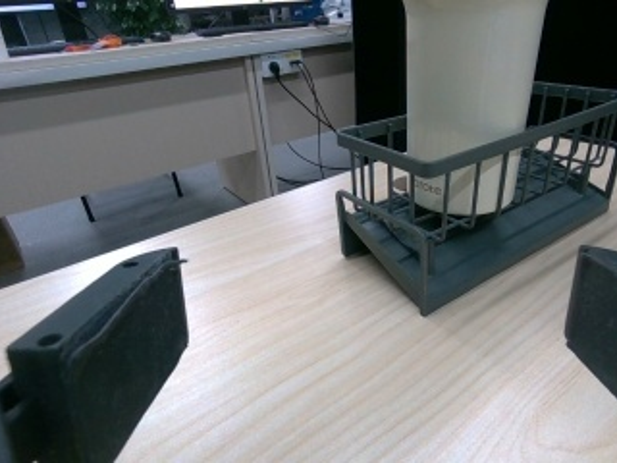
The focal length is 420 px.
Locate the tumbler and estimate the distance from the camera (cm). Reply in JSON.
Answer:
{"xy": [469, 95], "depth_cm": 24.3}

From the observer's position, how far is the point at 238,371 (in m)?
0.247

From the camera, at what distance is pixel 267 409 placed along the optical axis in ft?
0.723

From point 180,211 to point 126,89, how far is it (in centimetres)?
75.5

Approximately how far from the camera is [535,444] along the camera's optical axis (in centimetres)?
18.2

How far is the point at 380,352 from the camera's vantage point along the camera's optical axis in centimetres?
24.6

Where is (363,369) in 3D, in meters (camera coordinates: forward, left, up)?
(0.236, -0.032, -0.078)

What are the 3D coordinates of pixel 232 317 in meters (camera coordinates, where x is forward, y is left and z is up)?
(0.291, 0.051, -0.059)

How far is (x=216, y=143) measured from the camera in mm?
1590

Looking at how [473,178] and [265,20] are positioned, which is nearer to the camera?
[473,178]

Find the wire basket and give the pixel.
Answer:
(484, 226)

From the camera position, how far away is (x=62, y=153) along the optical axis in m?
1.354

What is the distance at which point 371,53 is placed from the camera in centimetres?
143.6

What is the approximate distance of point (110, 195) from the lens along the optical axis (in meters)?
2.283

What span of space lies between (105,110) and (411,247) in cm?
134.0

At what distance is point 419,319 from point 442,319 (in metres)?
0.015

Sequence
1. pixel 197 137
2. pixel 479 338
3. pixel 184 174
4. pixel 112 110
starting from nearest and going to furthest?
pixel 479 338, pixel 112 110, pixel 197 137, pixel 184 174

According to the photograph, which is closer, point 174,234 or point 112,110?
point 174,234
